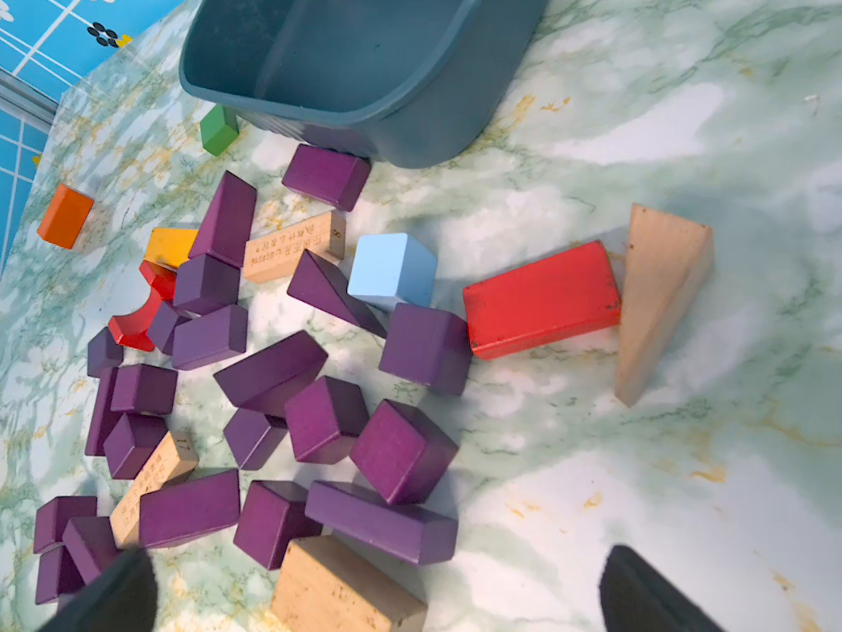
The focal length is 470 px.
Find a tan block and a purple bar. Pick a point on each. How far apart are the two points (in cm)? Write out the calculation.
Tan block: at (347, 616), depth: about 18.4 cm
Purple bar: at (383, 523), depth: about 18.7 cm
Offset in the image plane: about 3.6 cm
Depth offset = 18.7 - 18.4 = 0.3 cm
Distance = sqrt(offset in the image plane^2 + depth offset^2) = sqrt(3.6^2 + 0.3^2) = 3.6 cm
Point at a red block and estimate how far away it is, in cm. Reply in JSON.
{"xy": [540, 300], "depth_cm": 19.3}
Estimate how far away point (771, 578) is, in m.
0.144
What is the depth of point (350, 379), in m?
0.254
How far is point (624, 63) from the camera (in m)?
0.217
